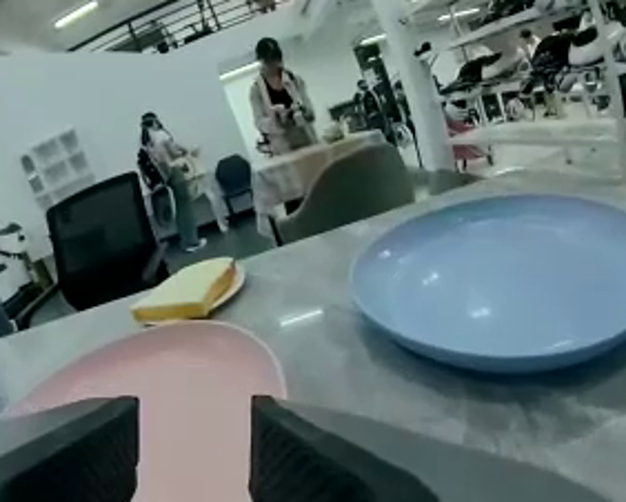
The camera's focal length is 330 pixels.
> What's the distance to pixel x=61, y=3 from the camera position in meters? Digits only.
4.861
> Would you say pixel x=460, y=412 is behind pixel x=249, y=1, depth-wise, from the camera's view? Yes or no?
No.
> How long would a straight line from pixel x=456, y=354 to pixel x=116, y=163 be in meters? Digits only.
4.134
